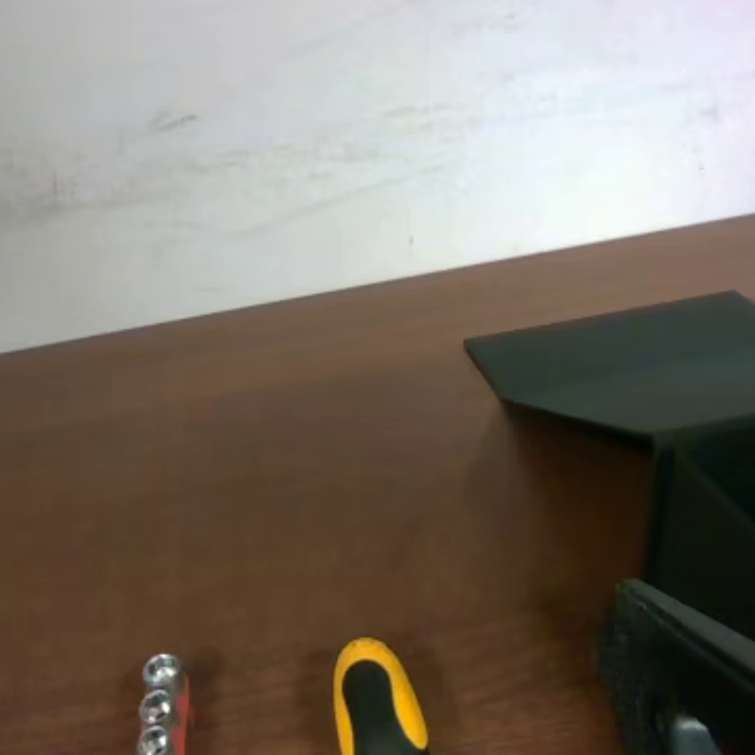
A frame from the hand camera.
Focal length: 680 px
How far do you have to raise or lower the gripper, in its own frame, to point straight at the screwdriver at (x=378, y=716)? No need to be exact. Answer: Move the gripper 13 centimeters down.
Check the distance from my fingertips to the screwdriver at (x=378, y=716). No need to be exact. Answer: 16 centimeters from the fingertips.
